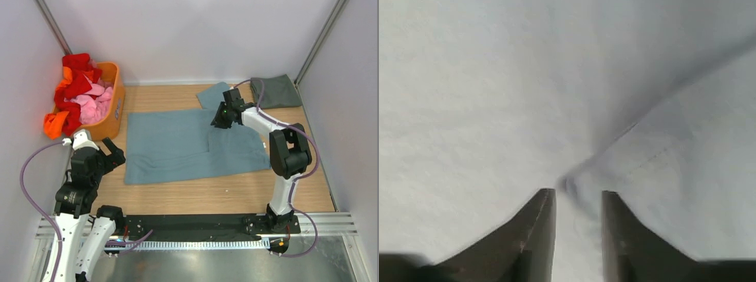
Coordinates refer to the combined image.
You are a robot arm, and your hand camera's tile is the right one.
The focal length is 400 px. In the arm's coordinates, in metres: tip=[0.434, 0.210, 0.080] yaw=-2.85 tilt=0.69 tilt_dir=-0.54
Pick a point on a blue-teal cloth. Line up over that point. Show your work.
Blue-teal cloth: pixel (457, 58)
Going straight down, the gripper lands at: (637, 146)
Offset right in the picture ≈ -0.113 m
Offset up in the picture ≈ 0.035 m
Picture right, in the arm's axes = (cos(yaw), sin(yaw)) = (cos(-2.85), sin(-2.85)) = (-0.958, -0.287)
Picture up, in the arm's axes = (-sin(yaw), cos(yaw)) = (0.287, -0.958)
Move = offset right * picture right + offset up * picture up = -0.113 * (-0.958, -0.287) + 0.035 * (0.287, -0.958) = (0.118, -0.001) m
Goal = tip + move = (0.434, 0.210) + (0.118, -0.001) = (0.552, 0.209) m
Distance to move = sqrt(0.118^2 + (-0.001)^2) = 0.118 m
Lined up already (within 0.02 m)? 0.118 >= 0.02, so no
